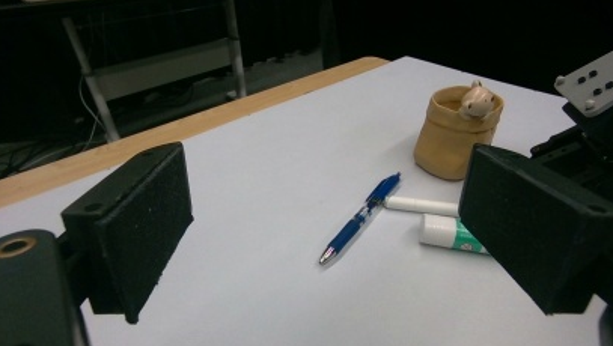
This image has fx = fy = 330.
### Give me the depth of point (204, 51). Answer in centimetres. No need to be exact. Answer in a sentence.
Point (204, 51) has a depth from the camera of 177 centimeters.

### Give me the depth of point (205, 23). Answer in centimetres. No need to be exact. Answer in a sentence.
Point (205, 23) has a depth from the camera of 210 centimeters.

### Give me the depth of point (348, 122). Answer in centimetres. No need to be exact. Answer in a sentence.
Point (348, 122) has a depth from the camera of 47 centimeters.

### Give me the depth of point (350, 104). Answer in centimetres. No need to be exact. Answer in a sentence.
Point (350, 104) has a depth from the camera of 52 centimeters.

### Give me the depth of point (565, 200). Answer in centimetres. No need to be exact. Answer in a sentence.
Point (565, 200) has a depth from the camera of 7 centimeters.

